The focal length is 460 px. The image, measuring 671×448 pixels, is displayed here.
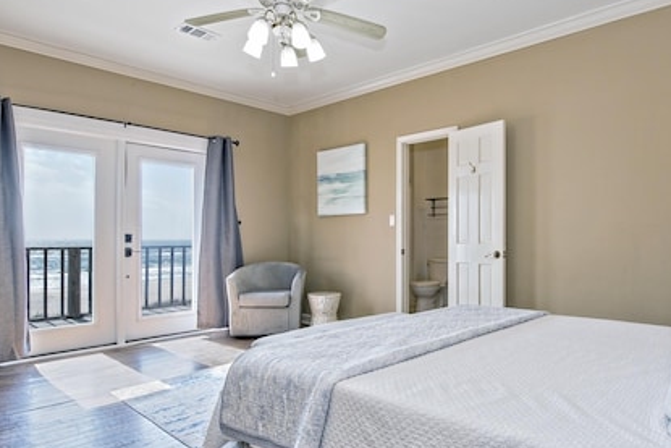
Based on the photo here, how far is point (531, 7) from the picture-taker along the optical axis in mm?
3288

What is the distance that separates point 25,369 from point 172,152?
2.39m

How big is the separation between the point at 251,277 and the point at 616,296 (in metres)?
3.71

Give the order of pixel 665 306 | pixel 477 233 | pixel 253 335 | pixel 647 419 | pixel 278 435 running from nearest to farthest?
pixel 647 419
pixel 278 435
pixel 665 306
pixel 477 233
pixel 253 335

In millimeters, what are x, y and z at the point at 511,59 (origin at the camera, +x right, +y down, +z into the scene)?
(1527, -1414, 3863)

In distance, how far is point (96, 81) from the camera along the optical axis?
4801 millimetres

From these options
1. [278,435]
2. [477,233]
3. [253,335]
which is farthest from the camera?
[253,335]

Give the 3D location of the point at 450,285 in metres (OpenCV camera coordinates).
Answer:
(1.06, 0.56, 4.08)

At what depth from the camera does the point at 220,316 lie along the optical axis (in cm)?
533

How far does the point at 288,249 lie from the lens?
6.16m

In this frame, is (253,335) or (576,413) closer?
(576,413)

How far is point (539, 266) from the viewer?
3.59m

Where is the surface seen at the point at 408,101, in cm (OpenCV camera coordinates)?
(77, -125, 472)

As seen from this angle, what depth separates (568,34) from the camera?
3.48 m

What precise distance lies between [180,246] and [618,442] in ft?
16.2

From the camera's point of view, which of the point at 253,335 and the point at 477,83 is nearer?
the point at 477,83

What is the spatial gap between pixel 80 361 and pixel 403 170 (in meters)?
3.38

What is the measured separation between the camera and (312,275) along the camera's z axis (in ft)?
19.2

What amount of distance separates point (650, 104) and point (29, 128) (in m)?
5.04

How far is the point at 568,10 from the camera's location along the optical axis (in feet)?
10.8

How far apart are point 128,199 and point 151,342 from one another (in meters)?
1.45

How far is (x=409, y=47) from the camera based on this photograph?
161 inches

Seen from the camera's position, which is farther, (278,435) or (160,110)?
(160,110)
